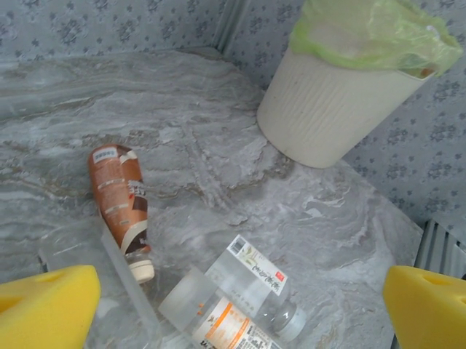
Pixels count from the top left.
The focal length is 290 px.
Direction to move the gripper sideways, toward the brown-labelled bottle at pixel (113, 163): left.
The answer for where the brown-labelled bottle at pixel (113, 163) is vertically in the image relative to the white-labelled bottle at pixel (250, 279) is up.
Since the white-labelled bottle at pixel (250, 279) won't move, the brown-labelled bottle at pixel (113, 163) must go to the right in the image to meet it.
